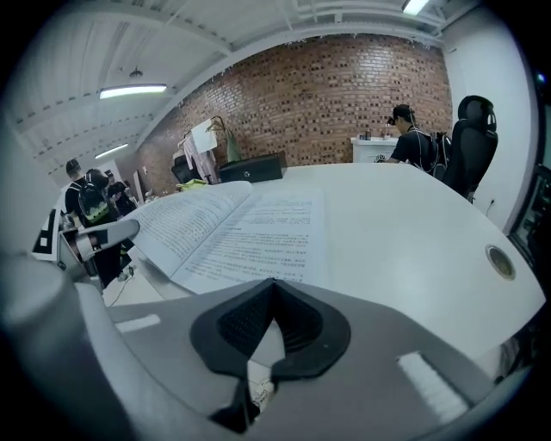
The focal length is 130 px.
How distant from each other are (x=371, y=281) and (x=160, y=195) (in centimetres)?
630.6

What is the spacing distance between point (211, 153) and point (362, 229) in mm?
2730

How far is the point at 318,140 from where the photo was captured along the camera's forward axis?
1.739 meters

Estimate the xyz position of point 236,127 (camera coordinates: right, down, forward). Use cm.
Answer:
(-70.2, -158.0, 199.3)

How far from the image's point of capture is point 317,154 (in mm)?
1857

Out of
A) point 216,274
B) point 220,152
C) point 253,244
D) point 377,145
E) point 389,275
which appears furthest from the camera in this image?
point 220,152

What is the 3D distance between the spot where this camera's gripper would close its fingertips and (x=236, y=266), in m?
0.058

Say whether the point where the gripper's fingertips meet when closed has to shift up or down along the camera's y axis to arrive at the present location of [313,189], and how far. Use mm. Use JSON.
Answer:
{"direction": "up", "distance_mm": 114}

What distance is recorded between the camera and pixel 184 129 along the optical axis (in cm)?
229.0

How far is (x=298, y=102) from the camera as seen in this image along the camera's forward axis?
59.40 inches

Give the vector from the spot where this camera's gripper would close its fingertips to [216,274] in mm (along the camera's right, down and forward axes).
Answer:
(-65, 18, 35)

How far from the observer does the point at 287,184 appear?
0.362m

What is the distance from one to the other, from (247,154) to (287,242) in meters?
2.440

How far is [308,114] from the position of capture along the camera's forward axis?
61.98 inches

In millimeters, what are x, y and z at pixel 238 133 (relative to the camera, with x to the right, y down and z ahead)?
(-677, -1486, 2051)

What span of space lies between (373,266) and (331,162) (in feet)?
6.869

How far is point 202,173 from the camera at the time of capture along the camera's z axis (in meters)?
2.207

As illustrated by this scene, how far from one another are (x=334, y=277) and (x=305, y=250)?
0.047 meters

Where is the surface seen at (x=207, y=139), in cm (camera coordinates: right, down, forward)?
(-115.2, -128.8, 184.3)

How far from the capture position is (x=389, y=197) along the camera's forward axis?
0.674 ft

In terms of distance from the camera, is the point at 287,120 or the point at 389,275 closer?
the point at 389,275

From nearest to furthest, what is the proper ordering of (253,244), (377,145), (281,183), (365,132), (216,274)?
(216,274), (253,244), (281,183), (377,145), (365,132)

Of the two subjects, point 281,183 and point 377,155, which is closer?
point 281,183

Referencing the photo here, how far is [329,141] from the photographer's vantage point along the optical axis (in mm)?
1693

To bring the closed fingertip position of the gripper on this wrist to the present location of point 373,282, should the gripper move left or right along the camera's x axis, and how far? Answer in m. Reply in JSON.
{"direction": "right", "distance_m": 0.096}

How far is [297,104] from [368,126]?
105.2cm

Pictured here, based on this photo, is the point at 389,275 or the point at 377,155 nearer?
the point at 389,275
